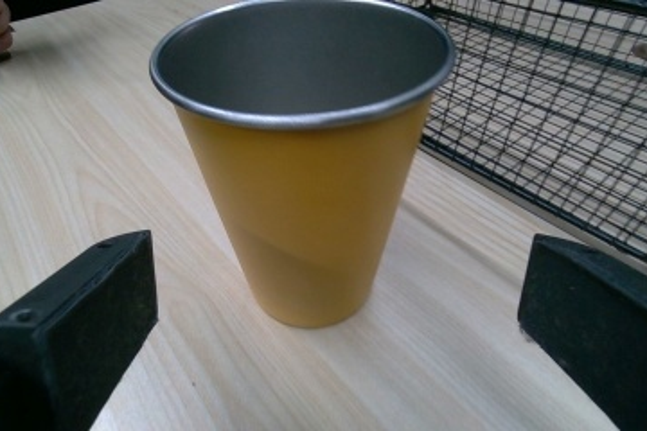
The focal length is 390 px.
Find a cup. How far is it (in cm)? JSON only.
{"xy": [299, 79], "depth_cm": 15.7}
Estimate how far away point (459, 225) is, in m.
0.21
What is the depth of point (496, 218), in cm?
21.3
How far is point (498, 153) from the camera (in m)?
0.25
